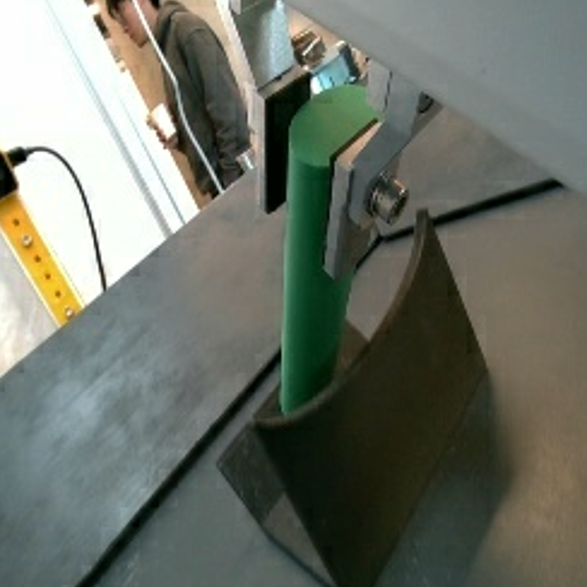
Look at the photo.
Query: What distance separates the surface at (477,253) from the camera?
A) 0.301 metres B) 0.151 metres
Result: A
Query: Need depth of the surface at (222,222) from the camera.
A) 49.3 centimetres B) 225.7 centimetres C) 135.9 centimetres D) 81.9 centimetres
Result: A
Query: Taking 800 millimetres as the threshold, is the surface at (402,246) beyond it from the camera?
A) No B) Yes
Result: A
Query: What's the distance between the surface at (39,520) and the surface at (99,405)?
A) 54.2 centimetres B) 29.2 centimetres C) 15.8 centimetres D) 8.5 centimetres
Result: D
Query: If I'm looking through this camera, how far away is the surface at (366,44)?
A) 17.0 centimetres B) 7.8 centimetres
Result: B
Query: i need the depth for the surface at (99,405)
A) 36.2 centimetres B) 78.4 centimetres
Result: A
